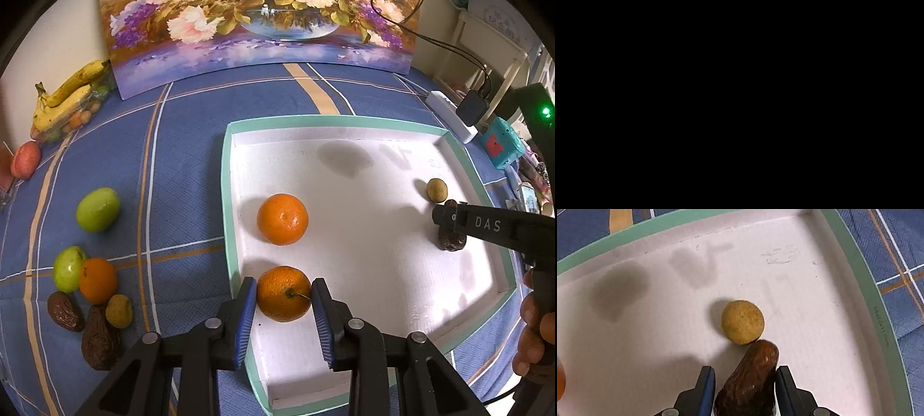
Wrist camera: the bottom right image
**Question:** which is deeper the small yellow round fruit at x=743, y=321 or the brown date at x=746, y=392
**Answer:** The small yellow round fruit is the farther one.

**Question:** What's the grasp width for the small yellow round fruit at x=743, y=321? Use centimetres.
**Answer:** About 2.5 centimetres across.

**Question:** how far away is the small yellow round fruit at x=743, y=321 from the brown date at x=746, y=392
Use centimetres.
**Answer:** Just about 4.0 centimetres.

